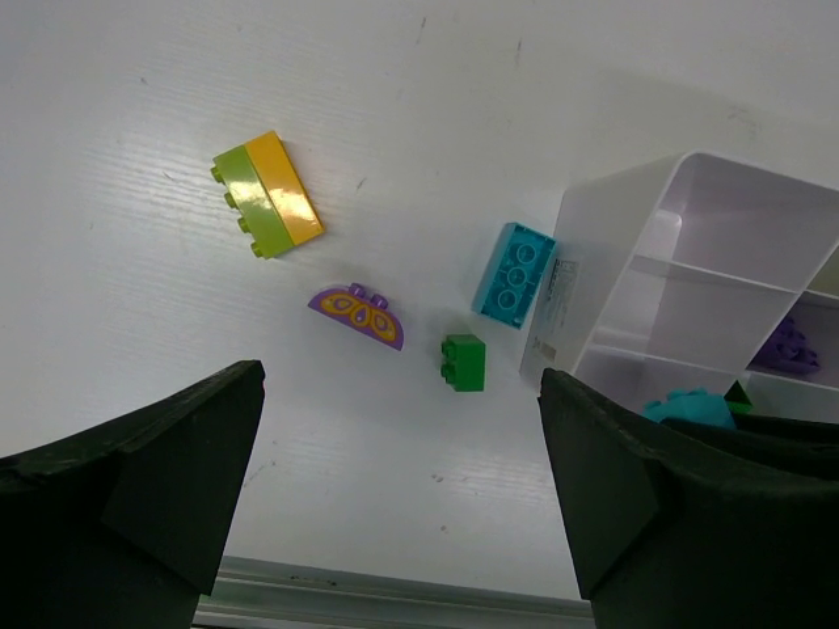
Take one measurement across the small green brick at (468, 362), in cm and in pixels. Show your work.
Actual span ≈ 2.8 cm
Endpoints: (443, 362), (484, 363)
Apparent span = √((484 - 443)² + (363 - 362)²) = 41 px
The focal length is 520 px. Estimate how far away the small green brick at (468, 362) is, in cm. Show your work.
Depth = focal length · actual span / apparent span = 520 · 2.8 / 41 = 35.5 cm
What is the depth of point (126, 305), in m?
0.32
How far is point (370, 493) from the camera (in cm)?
36.7
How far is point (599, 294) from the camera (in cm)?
27.1
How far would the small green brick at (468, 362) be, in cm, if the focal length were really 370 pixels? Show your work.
Depth = focal length · actual span / apparent span = 370 · 2.8 / 41 = 25.3 cm
